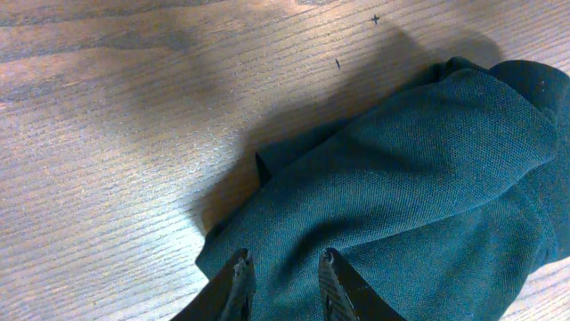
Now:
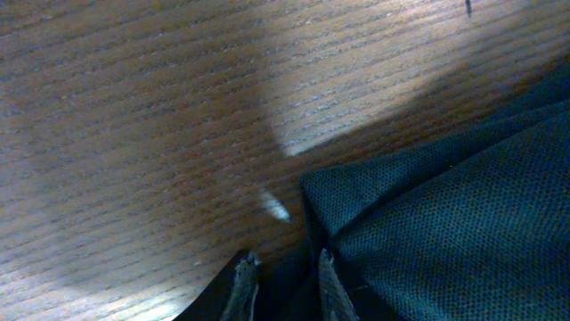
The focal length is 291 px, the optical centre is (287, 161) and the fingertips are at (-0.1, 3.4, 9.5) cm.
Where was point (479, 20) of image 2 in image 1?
[344, 70]
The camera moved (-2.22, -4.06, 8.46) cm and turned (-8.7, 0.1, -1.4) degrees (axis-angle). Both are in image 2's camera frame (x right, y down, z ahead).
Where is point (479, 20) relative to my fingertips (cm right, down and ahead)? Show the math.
In image 1: (344, 70)
Lens distortion: small
Corrected for the turn = (344, 70) rotated by (8.7, -0.1, 1.4) degrees = (350, 20)
Parallax in x = 350 - 479 = -129 px
Pixels from centre = 350 - 287 = 63 px
Depth = (focal length × move right - pixels from centre × move ahead) / parallax = (291 × (-2.22) - 63 × 8.46) / (-129) = (-646.02 - 532.98) / (-129) = -1179 / (-129) = 9.1 cm
Right of the camera ≈ 6.2 cm
Down from the camera ≈ -4.5 cm
From the fingertips = (right, down, depth) - fingertips = (6.2, -4.5, 9.1) - (-0.1, 3.4, 9.5) = (6.3, -7.9, -0.4) cm
If I closed now, would that point be between the fingertips? no
